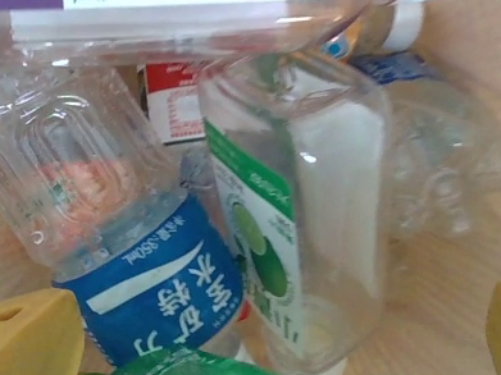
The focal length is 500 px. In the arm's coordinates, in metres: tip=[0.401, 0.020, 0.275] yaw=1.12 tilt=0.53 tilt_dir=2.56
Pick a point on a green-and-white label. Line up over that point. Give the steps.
Green-and-white label: at (267, 239)
Going straight down, the gripper lands at: (260, 238)
Error right in the picture ~ 0.003 m
Error up in the picture ~ -0.001 m
Picture right, in the arm's axes = (cos(yaw), sin(yaw)) = (cos(1.12), sin(1.12)) = (0.436, 0.900)
Picture up, in the arm's axes = (-sin(yaw), cos(yaw)) = (-0.900, 0.436)
Move = error right * picture right + error up * picture up = 0.003 * (0.436, 0.900) + (-0.001) * (-0.900, 0.436) = (0.002, 0.002) m
Goal = tip + move = (0.401, 0.020) + (0.002, 0.002) = (0.403, 0.022) m
Distance to move = sqrt(0.002**2 + 0.002**2) = 0.003 m
Lined up before the move (within 0.02 m)? 0.003 < 0.02, so yes
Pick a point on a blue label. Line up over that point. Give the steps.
Blue label: at (132, 261)
Going straight down, the gripper lands at: (260, 238)
Error right in the picture ~ -0.041 m
Error up in the picture ~ -0.005 m
Picture right, in the arm's axes = (cos(yaw), sin(yaw)) = (cos(1.12), sin(1.12)) = (0.436, 0.900)
Picture up, in the arm's axes = (-sin(yaw), cos(yaw)) = (-0.900, 0.436)
Move = error right * picture right + error up * picture up = -0.041 * (0.436, 0.900) + (-0.005) * (-0.900, 0.436) = (-0.013, -0.039) m
Goal = tip + move = (0.401, 0.020) + (-0.013, -0.039) = (0.388, -0.019) m
Distance to move = sqrt((-0.013)**2 + (-0.039)**2) = 0.041 m
Lined up before the move (within 0.02 m)? 0.041 >= 0.02, so no
